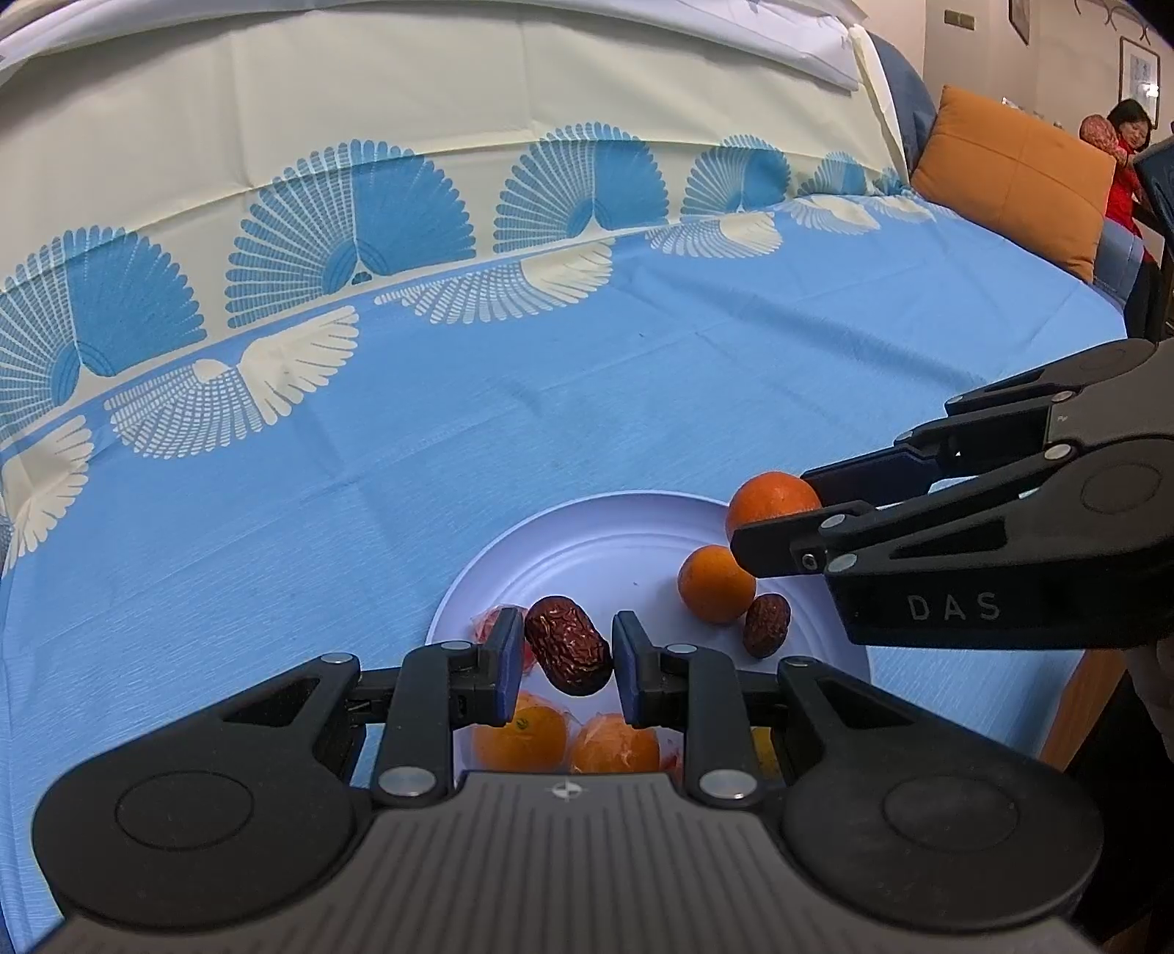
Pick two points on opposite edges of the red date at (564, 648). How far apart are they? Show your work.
Physical span ≈ 1.9 cm
Edges: (540, 666), (595, 626)
Apparent span = sqrt((595 - 540)^2 + (666 - 626)^2) = 68 px
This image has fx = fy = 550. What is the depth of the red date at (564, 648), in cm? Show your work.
Depth = focal length * physical span / apparent span = 550 * 1.9 / 68 = 15.4 cm
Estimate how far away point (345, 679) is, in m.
0.087
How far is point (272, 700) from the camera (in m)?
0.078
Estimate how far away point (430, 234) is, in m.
0.537
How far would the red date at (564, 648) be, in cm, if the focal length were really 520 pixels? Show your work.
Depth = focal length * physical span / apparent span = 520 * 1.9 / 68 = 14.5 cm
